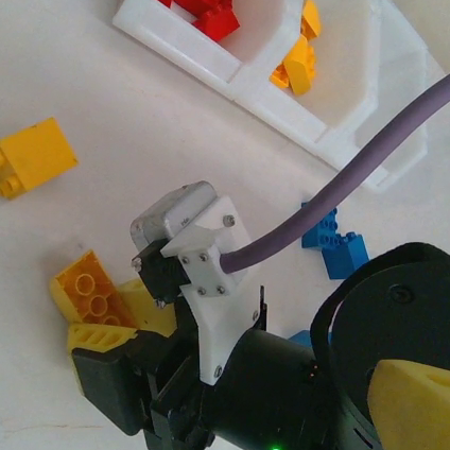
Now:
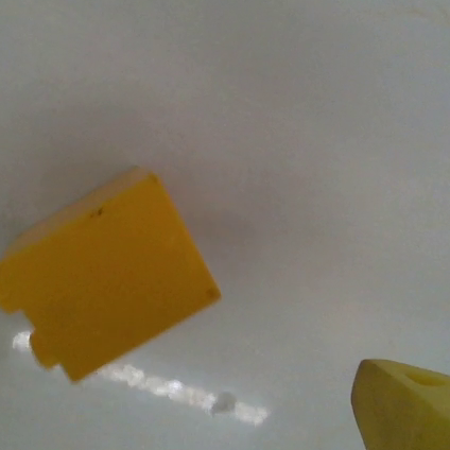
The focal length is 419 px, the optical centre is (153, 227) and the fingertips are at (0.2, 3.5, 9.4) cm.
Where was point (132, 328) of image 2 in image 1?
[47, 170]
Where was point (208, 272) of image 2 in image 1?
[73, 152]
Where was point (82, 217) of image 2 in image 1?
[28, 127]
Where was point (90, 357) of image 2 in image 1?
[32, 178]
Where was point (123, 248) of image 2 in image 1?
[43, 139]
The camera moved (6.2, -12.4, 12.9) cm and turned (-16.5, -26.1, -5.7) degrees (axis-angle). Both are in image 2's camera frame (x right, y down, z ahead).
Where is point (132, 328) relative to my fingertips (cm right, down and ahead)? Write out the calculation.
In image 1: (47, 170)
Lens distortion: small
With the camera's turn undone = (47, 170) rotated by (16.5, 26.1, 5.7) degrees = (255, 36)
Parallax in y = 36 − 328 = -292 px
Pixels from centre = 36 − 227 = -191 px
Depth = (focal length × move down − pixels from centre × move ahead) / parallax = (419 × (-12.4) − (-191) × 12.9) / (-292) = (-5195.6 − (-2463.9)) / (-292) = -2731.7 / (-292) = 9.4 cm
Right of the camera = (x − centre x) × depth / focal length = (132 − 153) × 9.4 / 419 = -0.5 cm
Down from the camera = (y − centre y) × depth / focal length = (328 − 227) × 9.4 / 419 = 2.3 cm
From the fingertips = (right, down, depth) − fingertips = (-0.5, 2.3, 9.4) − (0.2, 3.5, 9.4) = (-0.7, -1.2, 0.0) cm
Between the fingers? maybe
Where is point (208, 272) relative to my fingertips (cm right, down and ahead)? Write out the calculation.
In image 1: (73, 152)
Lens distortion: small
With the camera's turn undone = (73, 152) rotated by (16.5, 26.1, 5.7) degrees = (286, 13)
Parallax in y = 13 − 272 = -259 px
Pixels from centre = 13 − 227 = -214 px
Depth = (focal length × move down − pixels from centre × move ahead) / parallax = (419 × (-12.4) − (-214) × 12.9) / (-259) = (-5195.6 − (-2760.6)) / (-259) = -2435 / (-259) = 9.4 cm
Right of the camera = (x − centre x) × depth / focal length = (208 − 153) × 9.4 / 419 = 1.2 cm
Down from the camera = (y − centre y) × depth / focal length = (272 − 227) × 9.4 / 419 = 1.0 cm
From the fingertips = (right, down, depth) − fingertips = (1.2, 1.0, 9.4) − (0.2, 3.5, 9.4) = (1.0, -2.5, 0.0) cm
Between the fingers? no
